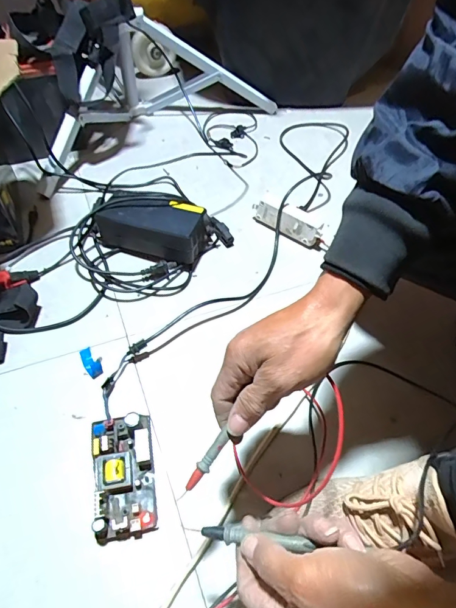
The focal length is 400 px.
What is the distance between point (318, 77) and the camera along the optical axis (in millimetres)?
895

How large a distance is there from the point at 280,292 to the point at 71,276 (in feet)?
1.092

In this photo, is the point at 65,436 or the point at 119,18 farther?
the point at 119,18

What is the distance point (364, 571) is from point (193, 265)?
48.1 cm

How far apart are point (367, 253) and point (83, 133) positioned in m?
0.661

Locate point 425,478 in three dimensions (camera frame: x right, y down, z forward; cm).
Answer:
(17.6, 15.6, 35.6)

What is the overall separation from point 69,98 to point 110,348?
450mm

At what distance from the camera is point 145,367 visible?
0.553 metres

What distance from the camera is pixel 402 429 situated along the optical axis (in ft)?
1.683

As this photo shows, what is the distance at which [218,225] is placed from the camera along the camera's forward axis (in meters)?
0.671

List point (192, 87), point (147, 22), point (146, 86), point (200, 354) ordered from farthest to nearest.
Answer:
point (146, 86), point (192, 87), point (147, 22), point (200, 354)

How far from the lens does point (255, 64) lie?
33.35 inches

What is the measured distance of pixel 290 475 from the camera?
0.477 meters

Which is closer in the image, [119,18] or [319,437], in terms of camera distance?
[319,437]

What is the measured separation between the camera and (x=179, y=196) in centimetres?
74.2

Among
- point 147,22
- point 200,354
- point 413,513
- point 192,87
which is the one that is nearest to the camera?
point 413,513

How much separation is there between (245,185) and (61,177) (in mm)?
336

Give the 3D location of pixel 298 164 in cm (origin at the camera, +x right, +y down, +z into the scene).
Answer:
(14.6, -29.0, 82.9)

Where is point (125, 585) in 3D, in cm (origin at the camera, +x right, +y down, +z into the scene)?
(-10.5, 28.8, 40.6)

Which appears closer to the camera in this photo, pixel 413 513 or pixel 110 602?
pixel 413 513

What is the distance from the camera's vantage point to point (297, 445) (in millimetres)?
498

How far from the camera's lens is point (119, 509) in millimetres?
430

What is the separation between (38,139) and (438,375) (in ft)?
2.539
